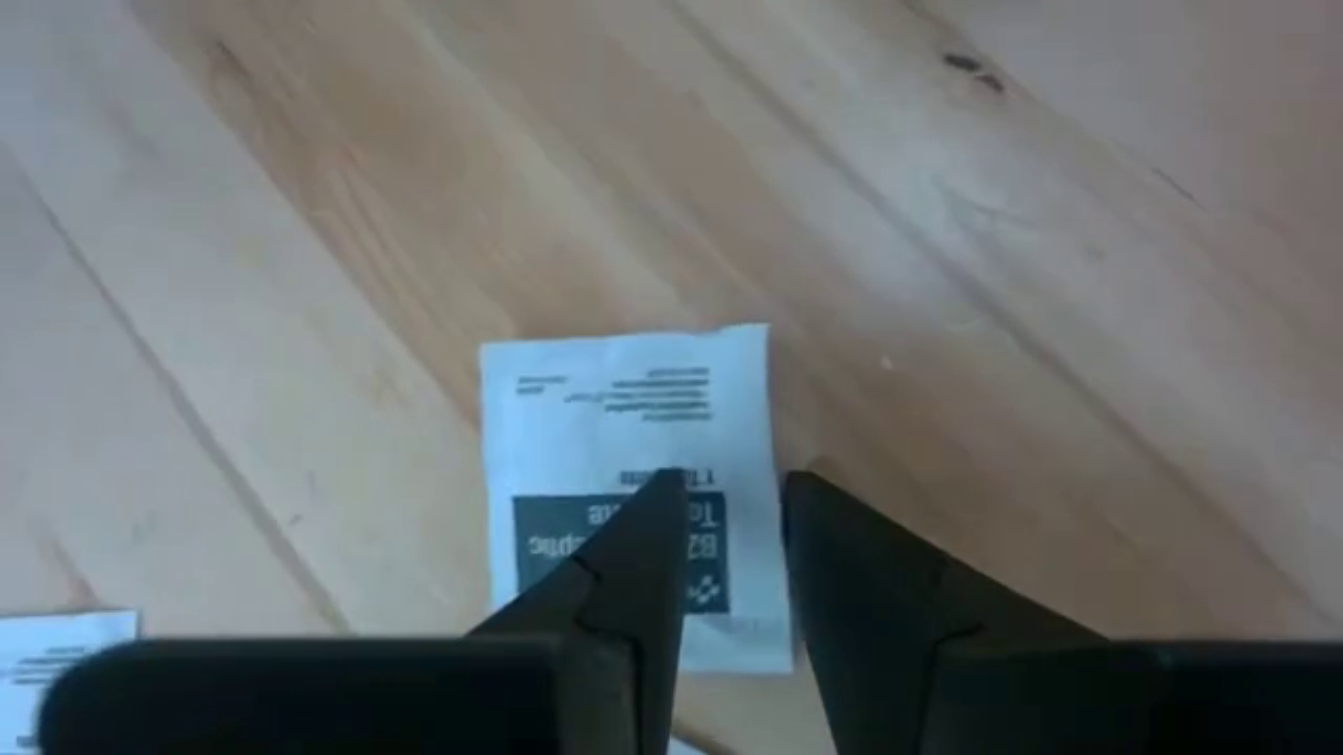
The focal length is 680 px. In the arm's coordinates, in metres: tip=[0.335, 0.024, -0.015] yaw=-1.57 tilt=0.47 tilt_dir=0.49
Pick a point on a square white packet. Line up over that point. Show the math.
Square white packet: pixel (613, 407)
Going straight down, the gripper lands at: (737, 492)
Gap right in the image ≈ -0.021 m
Gap up in the image ≈ 0.013 m
Image right, in the arm's axes = (cos(yaw), sin(yaw)) = (cos(-1.57), sin(-1.57)) = (0.001, -1.000)
Image up, in the arm's axes = (-sin(yaw), cos(yaw)) = (1.000, 0.001)
Move = gap right · image right + gap up · image up = -0.021 · (0.001, -1.000) + 0.013 · (1.000, 0.001) = (0.013, 0.021) m
New position = tip + move = (0.335, 0.024) + (0.013, 0.021) = (0.348, 0.045) m
Length of the move = √(0.013² + 0.021²) = 0.025 m
Lined up before moving (within 0.02 m)? 0.025 ≥ 0.02, so no
